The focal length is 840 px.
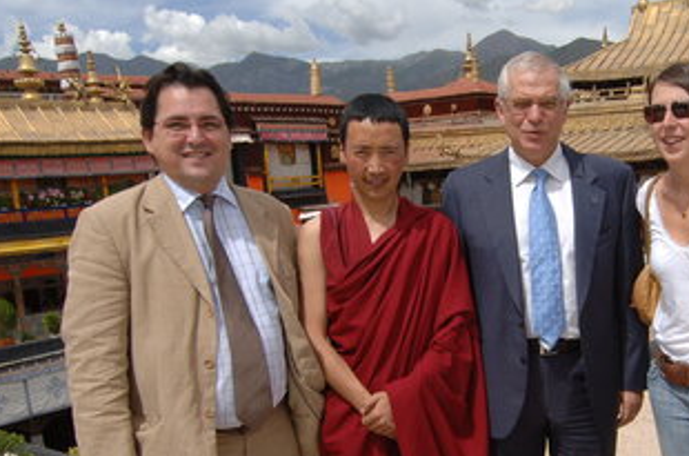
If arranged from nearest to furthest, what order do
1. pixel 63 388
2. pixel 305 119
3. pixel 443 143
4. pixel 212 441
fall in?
pixel 212 441 → pixel 63 388 → pixel 443 143 → pixel 305 119

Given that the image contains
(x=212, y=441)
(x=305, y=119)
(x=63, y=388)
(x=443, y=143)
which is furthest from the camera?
(x=305, y=119)

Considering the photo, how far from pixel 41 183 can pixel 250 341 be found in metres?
20.3

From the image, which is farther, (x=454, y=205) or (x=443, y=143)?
(x=443, y=143)

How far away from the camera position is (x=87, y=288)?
9.05 feet

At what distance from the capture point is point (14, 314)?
19.5 meters

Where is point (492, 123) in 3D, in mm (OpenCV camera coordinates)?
(3724, -2583, 20954)

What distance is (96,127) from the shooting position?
22.5 meters

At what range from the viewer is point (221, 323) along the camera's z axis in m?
2.87

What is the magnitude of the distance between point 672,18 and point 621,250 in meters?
17.1

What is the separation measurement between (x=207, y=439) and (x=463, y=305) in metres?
0.98

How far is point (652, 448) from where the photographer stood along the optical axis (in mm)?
6373

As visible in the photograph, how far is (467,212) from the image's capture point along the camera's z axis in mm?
3158

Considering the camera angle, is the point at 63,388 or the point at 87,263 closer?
the point at 87,263

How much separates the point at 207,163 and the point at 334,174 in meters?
26.9

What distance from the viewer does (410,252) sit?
2.99 m

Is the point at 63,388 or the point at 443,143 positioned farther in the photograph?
the point at 443,143

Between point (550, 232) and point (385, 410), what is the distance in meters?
0.88

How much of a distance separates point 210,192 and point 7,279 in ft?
65.1

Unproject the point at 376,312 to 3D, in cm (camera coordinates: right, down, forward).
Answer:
(12, 30, 296)

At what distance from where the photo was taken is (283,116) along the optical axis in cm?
2804

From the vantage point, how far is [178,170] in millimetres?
2932

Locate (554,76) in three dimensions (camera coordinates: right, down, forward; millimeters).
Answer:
(757, -541, 2994)
